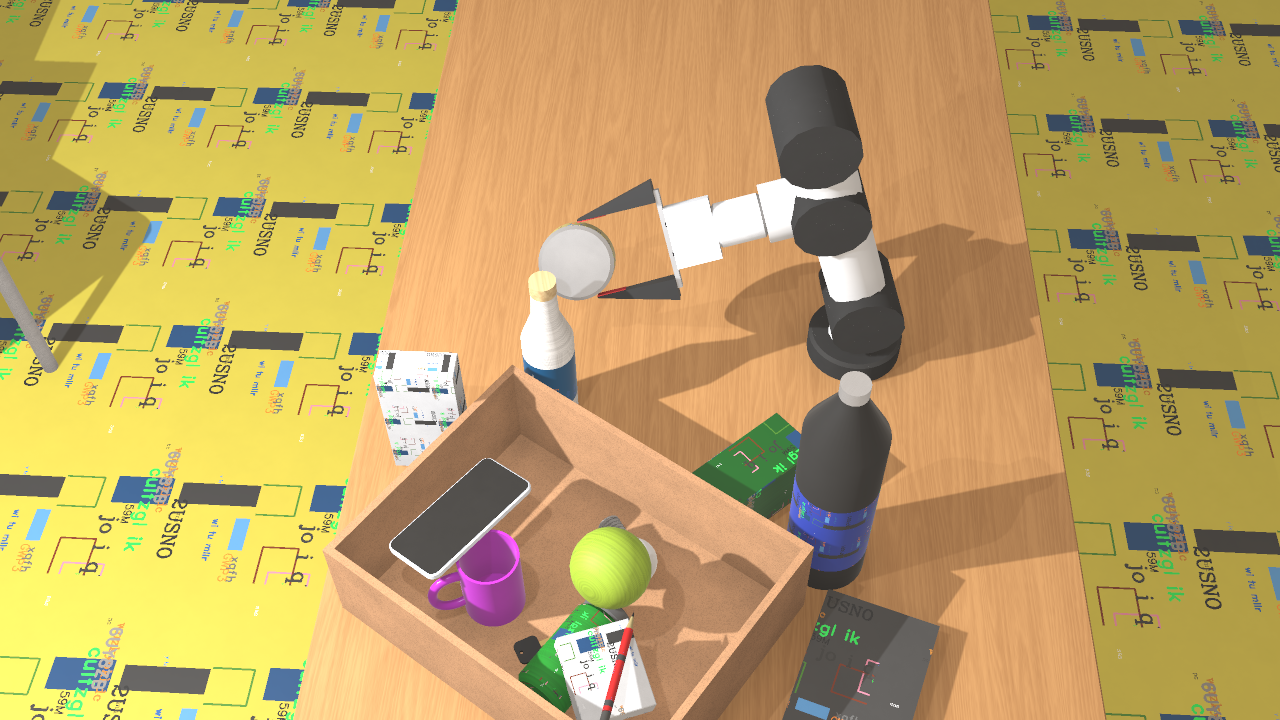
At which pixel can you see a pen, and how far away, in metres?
(617, 670), 1.341 metres

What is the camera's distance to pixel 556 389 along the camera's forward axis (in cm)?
157.8

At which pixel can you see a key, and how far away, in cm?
(528,648), 145.2 cm

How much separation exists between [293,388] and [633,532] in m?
1.279

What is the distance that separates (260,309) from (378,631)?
1436 mm

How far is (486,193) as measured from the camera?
1.890 metres

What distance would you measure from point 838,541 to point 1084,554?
3.727 feet

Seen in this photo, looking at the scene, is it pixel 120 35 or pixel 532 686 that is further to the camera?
pixel 120 35

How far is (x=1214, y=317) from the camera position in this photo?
2730mm

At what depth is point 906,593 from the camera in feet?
4.910

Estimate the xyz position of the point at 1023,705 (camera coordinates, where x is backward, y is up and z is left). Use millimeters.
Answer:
(-1414, -356, -395)

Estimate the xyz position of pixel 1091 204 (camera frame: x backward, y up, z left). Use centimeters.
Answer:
(-293.1, 33.2, -96.4)

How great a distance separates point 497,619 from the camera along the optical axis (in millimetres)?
1460

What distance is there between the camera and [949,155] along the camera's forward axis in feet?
6.339

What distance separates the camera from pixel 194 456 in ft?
8.314

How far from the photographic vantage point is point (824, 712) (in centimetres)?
138.6

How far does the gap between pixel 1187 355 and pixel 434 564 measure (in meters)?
1.809

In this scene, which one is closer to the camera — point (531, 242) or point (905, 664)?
point (905, 664)

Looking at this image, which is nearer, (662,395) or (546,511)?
(546,511)
